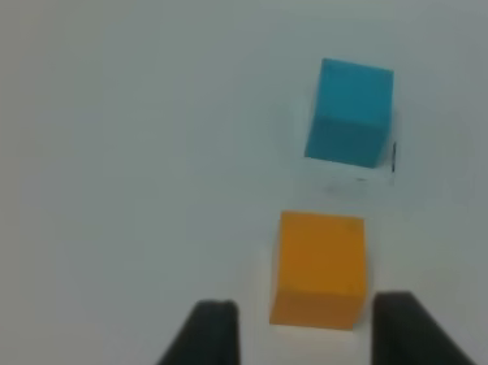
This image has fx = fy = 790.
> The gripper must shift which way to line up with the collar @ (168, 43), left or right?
Not found
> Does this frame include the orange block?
Yes
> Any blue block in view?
Yes
